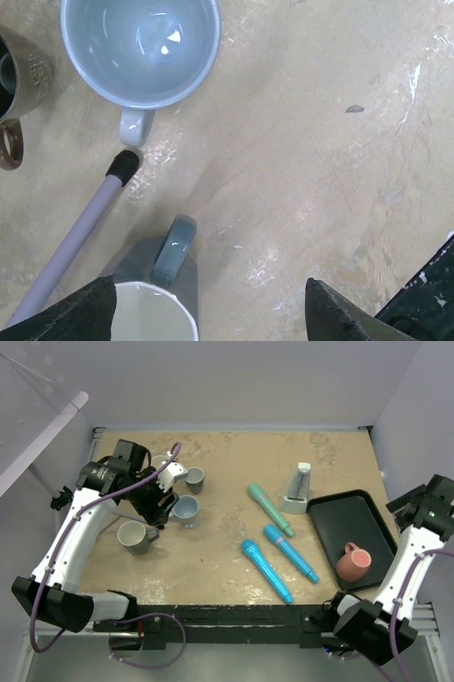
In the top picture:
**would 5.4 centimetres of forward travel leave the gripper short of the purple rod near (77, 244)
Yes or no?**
yes

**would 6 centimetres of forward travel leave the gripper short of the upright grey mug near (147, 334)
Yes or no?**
no

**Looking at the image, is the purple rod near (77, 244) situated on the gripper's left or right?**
left

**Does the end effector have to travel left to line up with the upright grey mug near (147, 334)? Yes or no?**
yes

